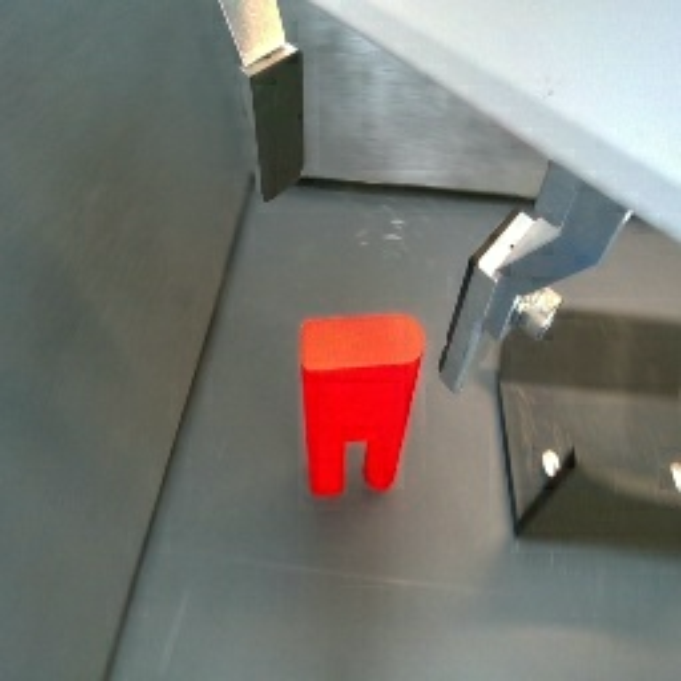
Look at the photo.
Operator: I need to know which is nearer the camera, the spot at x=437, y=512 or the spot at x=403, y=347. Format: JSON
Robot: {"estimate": "spot at x=403, y=347"}
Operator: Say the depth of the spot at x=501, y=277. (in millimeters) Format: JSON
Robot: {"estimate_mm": 104}
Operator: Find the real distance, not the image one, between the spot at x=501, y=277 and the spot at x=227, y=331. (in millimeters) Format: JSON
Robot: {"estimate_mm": 236}
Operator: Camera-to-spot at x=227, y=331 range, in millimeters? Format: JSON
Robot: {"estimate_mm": 307}
